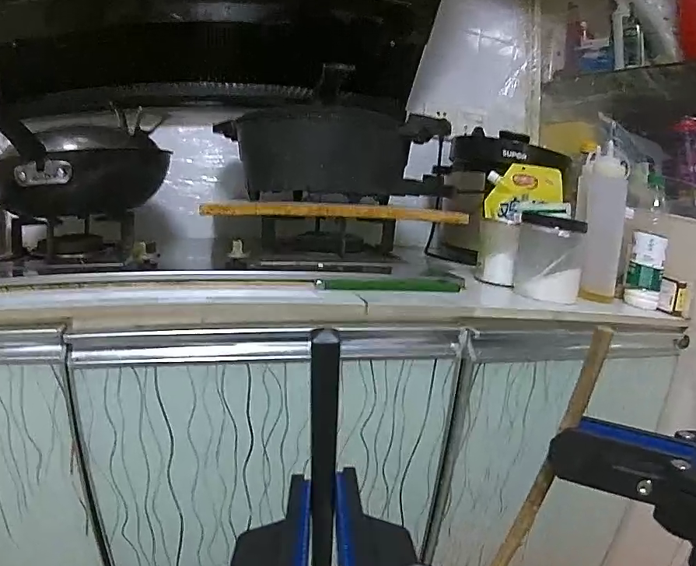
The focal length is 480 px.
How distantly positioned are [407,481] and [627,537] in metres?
0.525

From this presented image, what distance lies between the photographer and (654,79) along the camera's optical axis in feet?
2.432

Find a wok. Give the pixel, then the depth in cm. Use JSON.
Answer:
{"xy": [78, 170], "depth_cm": 57.9}

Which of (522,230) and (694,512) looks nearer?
(694,512)

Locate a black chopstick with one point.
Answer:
(324, 420)

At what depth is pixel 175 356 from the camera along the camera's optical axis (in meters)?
0.473

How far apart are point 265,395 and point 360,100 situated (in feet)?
2.318

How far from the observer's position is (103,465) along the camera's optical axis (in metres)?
0.472

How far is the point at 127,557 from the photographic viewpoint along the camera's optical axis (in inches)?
19.65

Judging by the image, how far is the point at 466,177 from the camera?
0.911m

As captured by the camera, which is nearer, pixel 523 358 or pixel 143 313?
pixel 143 313

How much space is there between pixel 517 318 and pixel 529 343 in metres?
0.035

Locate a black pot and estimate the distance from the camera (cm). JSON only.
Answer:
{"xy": [327, 151], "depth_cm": 69.5}

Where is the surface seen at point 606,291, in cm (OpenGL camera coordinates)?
(40.4, 0.3, -67.5)

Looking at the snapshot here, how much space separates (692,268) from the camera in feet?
2.129

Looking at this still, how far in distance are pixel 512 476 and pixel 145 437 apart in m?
0.485

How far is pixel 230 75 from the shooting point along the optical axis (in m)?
0.902

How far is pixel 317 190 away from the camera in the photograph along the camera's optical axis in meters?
0.708

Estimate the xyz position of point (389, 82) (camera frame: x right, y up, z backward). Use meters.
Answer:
(0.090, 0.427, -0.952)

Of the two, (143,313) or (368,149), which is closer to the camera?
(143,313)
